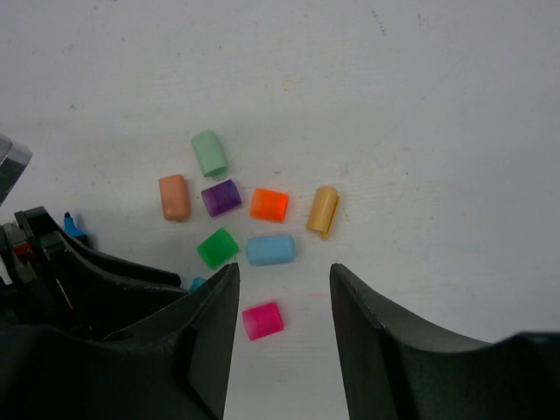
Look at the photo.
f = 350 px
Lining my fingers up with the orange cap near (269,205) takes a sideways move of 1.5 cm left.
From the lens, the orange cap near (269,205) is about 30.9 cm away.
